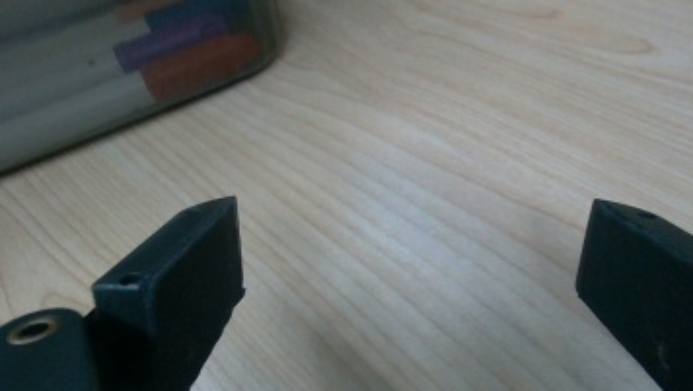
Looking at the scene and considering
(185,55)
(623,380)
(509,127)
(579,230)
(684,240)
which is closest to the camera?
(684,240)

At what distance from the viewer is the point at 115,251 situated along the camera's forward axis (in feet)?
0.490

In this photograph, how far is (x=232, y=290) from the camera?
88mm

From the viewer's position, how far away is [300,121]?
0.567ft

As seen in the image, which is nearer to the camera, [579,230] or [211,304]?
[211,304]

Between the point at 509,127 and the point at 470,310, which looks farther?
the point at 509,127

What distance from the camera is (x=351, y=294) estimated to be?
5.00 inches

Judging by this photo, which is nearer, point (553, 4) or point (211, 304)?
point (211, 304)

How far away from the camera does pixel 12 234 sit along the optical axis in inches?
6.38

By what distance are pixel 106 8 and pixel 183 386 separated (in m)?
0.159

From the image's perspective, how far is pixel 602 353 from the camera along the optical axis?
0.107 metres

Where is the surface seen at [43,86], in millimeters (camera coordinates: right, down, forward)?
(-121, -44, 175)

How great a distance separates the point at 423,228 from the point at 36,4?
162mm

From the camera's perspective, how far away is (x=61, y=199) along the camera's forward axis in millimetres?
168

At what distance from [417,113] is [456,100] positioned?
17mm

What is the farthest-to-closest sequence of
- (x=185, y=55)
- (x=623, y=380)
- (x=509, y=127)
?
(x=185, y=55)
(x=509, y=127)
(x=623, y=380)

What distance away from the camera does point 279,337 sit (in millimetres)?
123

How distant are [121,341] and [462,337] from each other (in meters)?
0.085

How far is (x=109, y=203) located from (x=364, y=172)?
0.319 ft

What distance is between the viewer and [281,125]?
17.3 cm

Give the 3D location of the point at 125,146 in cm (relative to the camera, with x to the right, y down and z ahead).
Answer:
(-9.1, -2.0, 18.0)

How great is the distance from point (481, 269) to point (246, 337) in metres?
0.072

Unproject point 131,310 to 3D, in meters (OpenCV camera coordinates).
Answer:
(-0.031, 0.017, 0.062)
